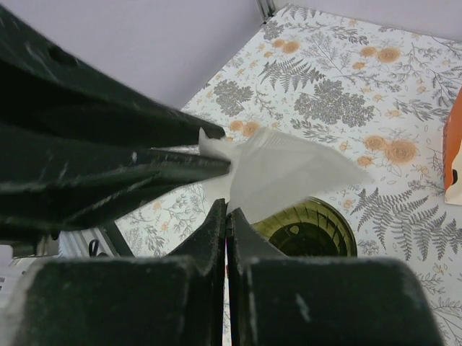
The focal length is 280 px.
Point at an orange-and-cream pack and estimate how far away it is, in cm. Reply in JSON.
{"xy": [452, 126], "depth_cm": 37.7}
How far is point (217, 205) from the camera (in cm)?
13.6
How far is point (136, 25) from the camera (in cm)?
61.5
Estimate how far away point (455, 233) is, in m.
0.376
